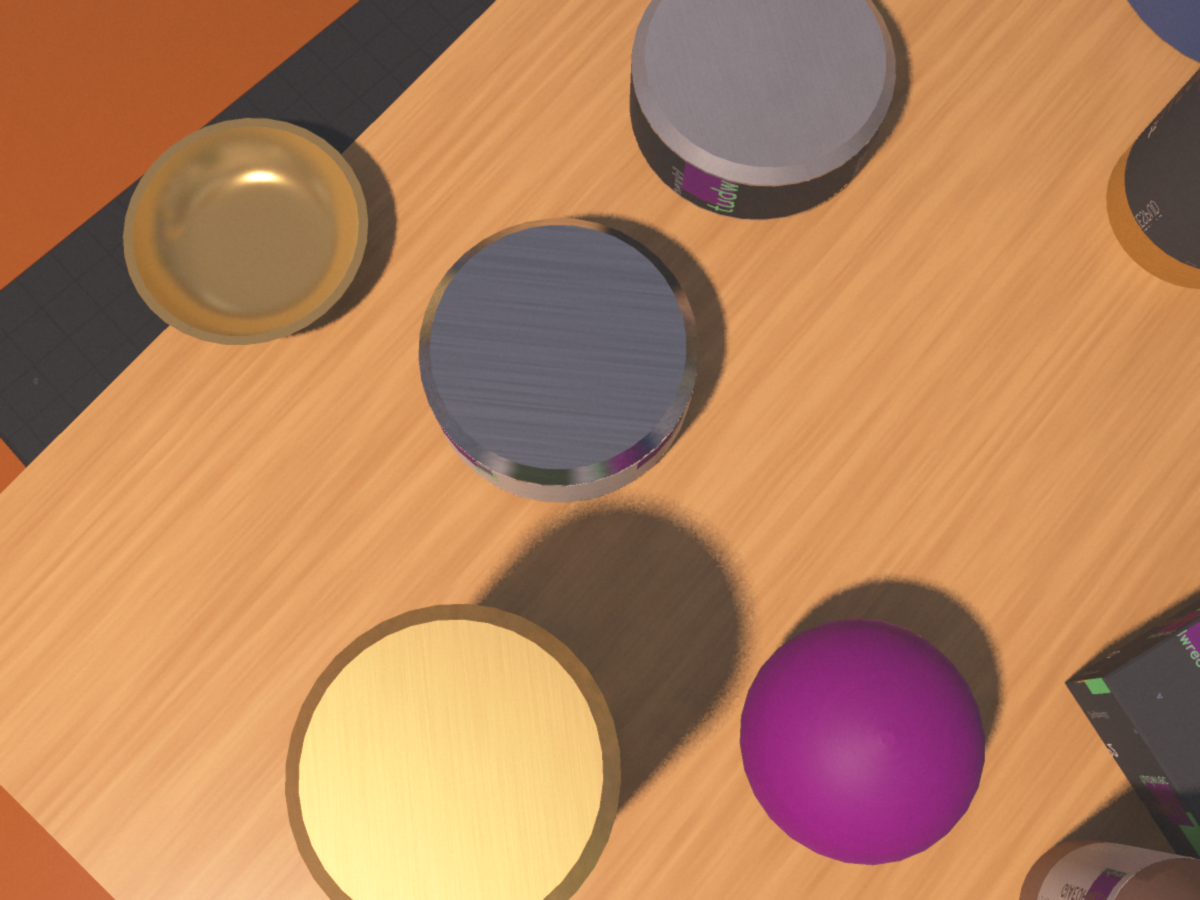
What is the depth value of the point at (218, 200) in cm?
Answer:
41.1 cm.
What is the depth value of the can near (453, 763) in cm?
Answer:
26.6 cm.
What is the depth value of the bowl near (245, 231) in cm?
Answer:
40.9 cm.
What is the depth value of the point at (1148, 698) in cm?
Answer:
34.8 cm.
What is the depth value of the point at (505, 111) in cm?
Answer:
42.4 cm.
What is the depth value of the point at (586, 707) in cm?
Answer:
26.9 cm.
